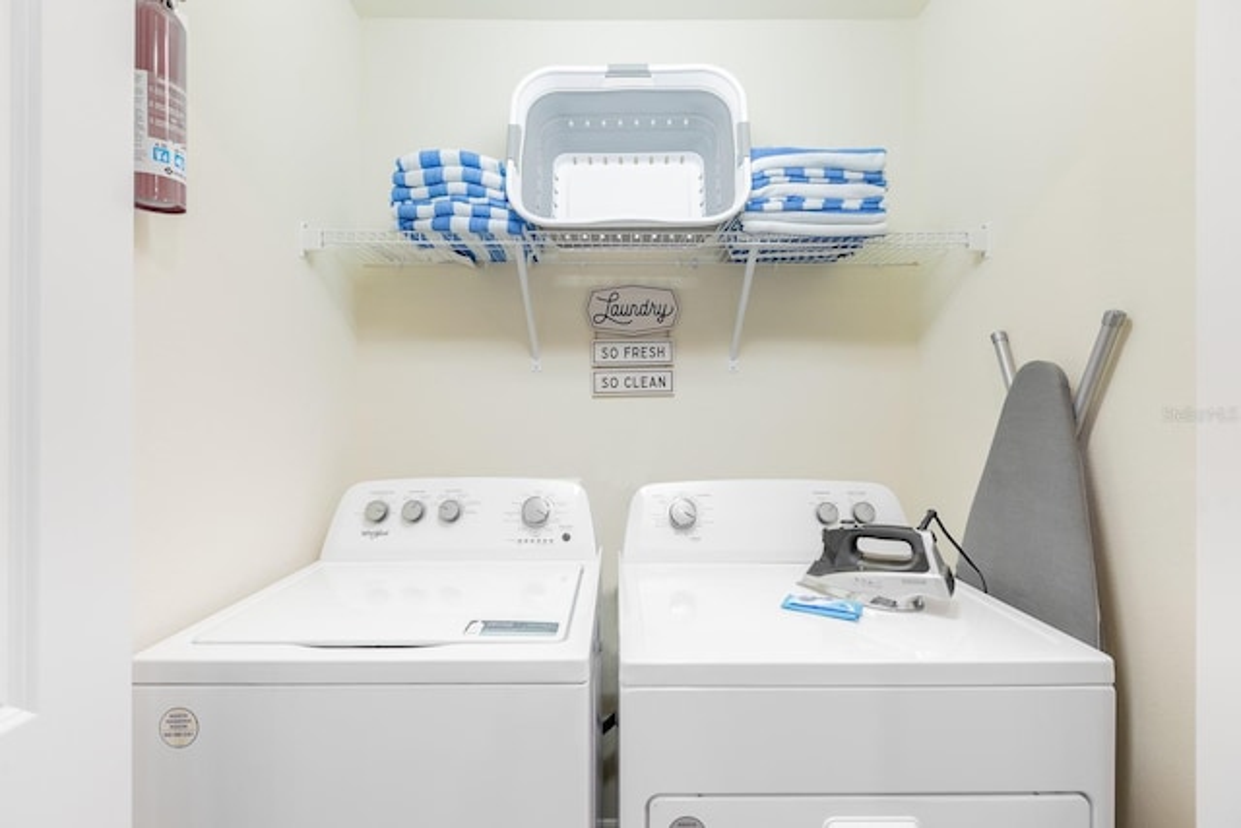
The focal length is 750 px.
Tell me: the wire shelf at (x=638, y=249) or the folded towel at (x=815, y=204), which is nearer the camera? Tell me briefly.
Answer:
the folded towel
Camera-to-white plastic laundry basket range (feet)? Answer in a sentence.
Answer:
I'd estimate 5.7 ft.
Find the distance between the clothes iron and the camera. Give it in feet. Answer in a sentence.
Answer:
The depth is 4.2 ft.
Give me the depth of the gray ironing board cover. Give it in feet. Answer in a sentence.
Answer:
I'd estimate 4.0 ft.
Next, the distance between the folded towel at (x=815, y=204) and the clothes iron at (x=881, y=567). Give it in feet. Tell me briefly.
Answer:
Around 2.3 ft, point to point.
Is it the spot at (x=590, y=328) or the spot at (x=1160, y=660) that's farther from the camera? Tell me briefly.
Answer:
Farther: the spot at (x=590, y=328)
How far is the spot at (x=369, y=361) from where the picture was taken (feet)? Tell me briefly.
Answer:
5.9 ft or so.
